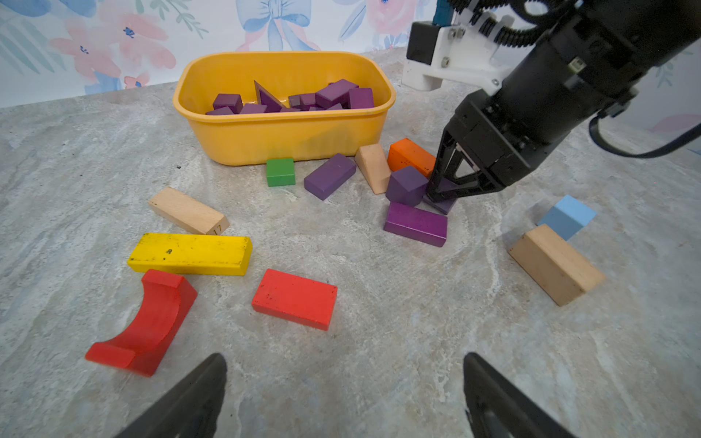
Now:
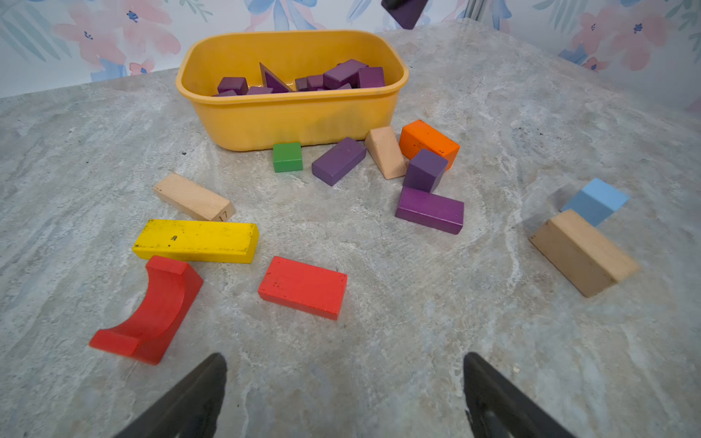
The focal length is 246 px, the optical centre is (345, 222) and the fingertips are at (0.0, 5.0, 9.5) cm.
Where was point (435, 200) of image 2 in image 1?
[420, 214]
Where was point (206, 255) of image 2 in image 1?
[200, 268]
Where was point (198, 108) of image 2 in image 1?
[193, 124]
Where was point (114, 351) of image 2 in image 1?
[109, 364]
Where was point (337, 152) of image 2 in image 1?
[329, 167]
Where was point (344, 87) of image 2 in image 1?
[335, 106]
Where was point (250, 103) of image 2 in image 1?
[245, 121]
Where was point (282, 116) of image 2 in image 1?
[275, 134]
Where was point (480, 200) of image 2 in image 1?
[463, 215]
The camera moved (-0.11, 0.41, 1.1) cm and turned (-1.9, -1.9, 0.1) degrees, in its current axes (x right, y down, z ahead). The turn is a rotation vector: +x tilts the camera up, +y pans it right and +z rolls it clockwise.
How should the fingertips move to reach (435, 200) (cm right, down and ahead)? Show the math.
Same point in image 1: (420, 214)
Lens distortion: small
Corrected for the turn = (420, 214) rotated by (1.9, 1.9, -0.1) degrees = (429, 206)
Shift in x = 429 - 435 = -6 px, too small to triangulate
Depth: about 23.2 cm
Right of the camera: about 8.5 cm
Down from the camera: about -1.9 cm
From the fingertips = (right, down, depth) - fingertips = (8.5, -1.9, 23.2) - (0.0, 5.0, 9.5) = (8.5, -6.9, 13.7) cm
Between the fingers? no
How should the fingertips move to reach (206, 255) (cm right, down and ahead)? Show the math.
Same point in image 1: (200, 268)
Lens distortion: small
Corrected for the turn = (200, 268) rotated by (1.9, 1.9, -0.1) degrees = (212, 259)
Shift in x = 212 - 206 = 6 px, too small to triangulate
Depth: about 19.5 cm
Right of the camera = (x - centre x) * depth / focal length = (206 - 345) * 19.5 / 246 = -11.0 cm
Down from the camera = (y - centre y) * depth / focal length = (255 - 222) * 19.5 / 246 = 2.6 cm
From the fingertips = (right, down, depth) - fingertips = (-11.0, 2.6, 19.5) - (0.0, 5.0, 9.5) = (-11.0, -2.4, 10.0) cm
Between the fingers? no
